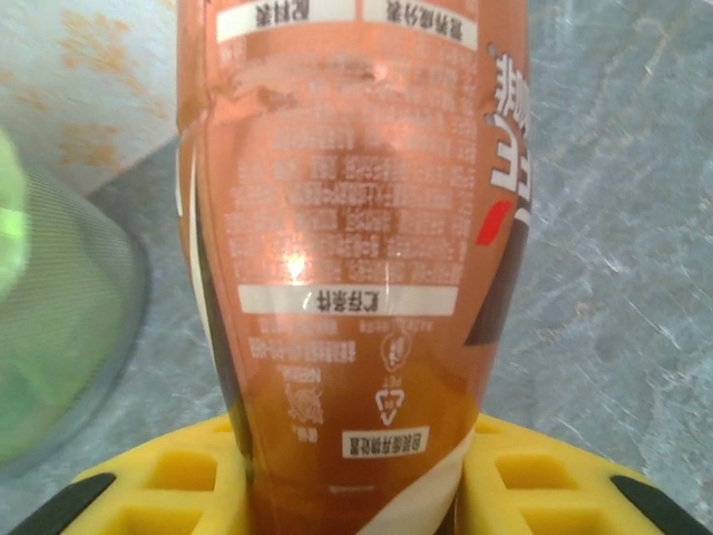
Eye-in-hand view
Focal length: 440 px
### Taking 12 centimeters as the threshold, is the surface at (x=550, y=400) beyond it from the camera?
Yep

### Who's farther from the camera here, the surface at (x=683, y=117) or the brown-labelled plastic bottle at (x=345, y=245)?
The surface at (x=683, y=117), by depth.

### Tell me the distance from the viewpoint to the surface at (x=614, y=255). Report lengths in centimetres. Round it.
Its depth is about 22 centimeters.

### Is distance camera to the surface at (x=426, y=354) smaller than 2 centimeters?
Nope

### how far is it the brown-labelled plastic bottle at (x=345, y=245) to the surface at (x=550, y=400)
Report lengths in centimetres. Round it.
roughly 19 centimeters

